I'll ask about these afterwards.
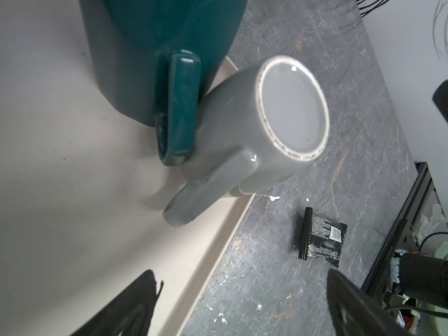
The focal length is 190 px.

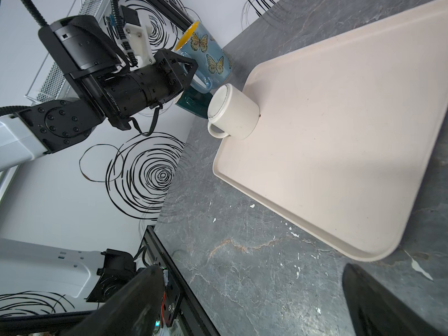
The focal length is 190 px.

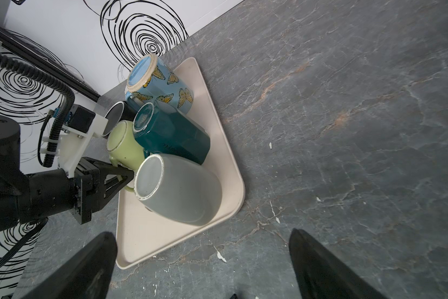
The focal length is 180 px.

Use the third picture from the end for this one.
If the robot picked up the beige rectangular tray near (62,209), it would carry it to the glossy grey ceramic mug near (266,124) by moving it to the right in the frame.
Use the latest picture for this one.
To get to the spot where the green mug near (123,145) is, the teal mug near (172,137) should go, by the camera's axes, 8 centimetres to the left, 1 centimetre down and 4 centimetres forward.
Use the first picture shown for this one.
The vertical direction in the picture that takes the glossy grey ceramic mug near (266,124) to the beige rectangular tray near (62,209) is down.
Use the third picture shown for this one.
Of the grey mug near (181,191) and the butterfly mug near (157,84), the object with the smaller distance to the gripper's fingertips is the grey mug.
